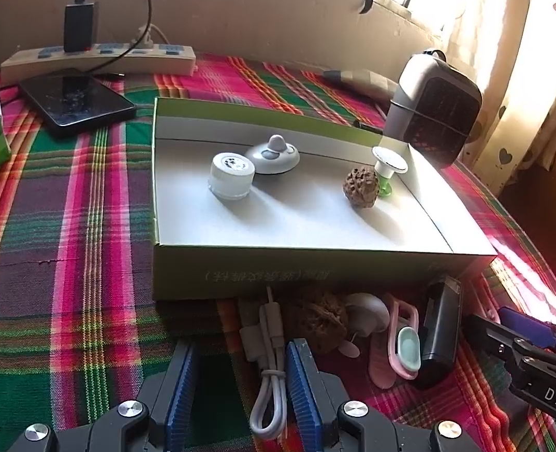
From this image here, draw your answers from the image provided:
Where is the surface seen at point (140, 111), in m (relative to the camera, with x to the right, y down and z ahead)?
(-0.119, -0.106, 0.255)

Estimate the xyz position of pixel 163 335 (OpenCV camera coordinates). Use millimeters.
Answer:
(-47, 45, 121)

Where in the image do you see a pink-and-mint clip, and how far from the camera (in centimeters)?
(403, 345), 13.2 centimeters

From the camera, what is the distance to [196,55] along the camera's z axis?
453mm

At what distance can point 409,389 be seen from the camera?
0.140 metres

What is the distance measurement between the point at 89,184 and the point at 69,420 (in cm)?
13.9

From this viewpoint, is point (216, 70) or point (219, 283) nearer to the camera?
point (219, 283)

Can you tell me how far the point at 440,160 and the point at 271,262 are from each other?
33.3 centimetres

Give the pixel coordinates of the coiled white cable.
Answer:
[268,376]

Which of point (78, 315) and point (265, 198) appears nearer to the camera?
point (78, 315)

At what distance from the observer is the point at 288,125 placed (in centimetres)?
25.2

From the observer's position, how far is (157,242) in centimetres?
10.7

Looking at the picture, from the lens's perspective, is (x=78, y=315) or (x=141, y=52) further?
(x=141, y=52)

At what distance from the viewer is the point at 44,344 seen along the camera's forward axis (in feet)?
0.320

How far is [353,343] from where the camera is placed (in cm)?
14.9

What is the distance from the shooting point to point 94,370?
0.099 m

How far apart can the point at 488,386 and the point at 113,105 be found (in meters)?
0.356

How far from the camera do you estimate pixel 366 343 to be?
15.2 cm

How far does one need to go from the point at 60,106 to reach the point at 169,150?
120 millimetres
